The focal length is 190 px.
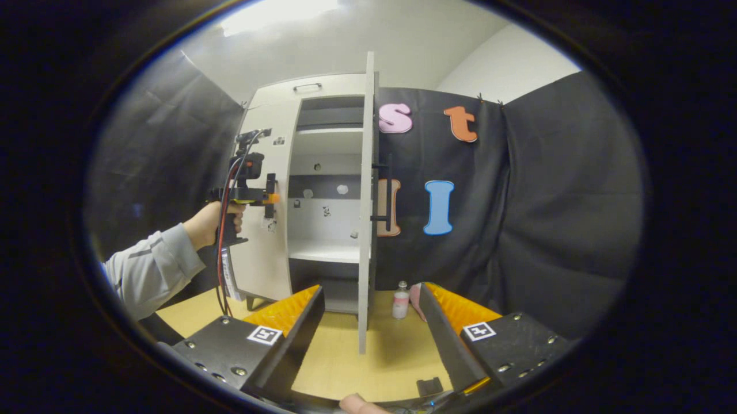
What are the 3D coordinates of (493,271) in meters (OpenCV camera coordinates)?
(0.822, 0.452, 0.966)

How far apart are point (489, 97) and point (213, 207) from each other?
189.7 centimetres

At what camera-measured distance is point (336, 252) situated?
0.604 meters

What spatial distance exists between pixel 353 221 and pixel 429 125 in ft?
2.517

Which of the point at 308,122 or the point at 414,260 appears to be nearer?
the point at 308,122

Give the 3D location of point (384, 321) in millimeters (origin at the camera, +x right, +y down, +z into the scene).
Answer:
(63, 538, 665)

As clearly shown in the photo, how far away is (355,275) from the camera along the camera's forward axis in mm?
867

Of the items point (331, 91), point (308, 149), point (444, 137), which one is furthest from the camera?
point (444, 137)

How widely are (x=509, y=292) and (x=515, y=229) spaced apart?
46.1 cm

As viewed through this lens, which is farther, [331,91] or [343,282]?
[343,282]

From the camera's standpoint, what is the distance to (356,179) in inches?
33.45

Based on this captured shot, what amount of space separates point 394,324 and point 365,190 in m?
0.681

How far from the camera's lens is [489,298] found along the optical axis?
0.985 m

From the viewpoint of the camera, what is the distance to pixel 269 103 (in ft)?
1.661

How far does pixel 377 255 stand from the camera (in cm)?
98.8

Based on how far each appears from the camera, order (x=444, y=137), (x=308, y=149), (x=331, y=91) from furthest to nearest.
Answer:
1. (x=444, y=137)
2. (x=308, y=149)
3. (x=331, y=91)

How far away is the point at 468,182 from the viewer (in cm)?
95.2

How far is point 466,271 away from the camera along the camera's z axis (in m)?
0.985

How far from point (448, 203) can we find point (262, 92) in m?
1.089

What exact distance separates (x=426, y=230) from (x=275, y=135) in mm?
877

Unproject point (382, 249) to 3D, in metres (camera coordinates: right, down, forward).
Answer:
(0.071, 0.237, 0.984)

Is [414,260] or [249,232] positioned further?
[414,260]

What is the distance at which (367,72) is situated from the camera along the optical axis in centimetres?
29.8
